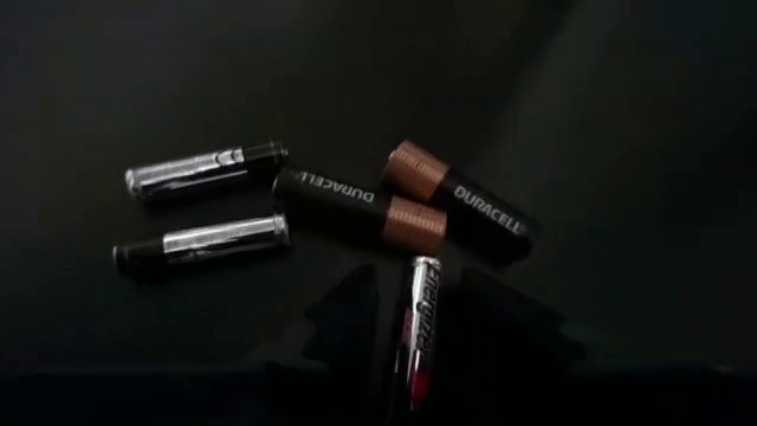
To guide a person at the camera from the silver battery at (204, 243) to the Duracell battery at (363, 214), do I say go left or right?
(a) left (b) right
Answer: (b)
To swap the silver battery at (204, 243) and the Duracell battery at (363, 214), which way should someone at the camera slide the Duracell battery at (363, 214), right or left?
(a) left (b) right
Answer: (a)
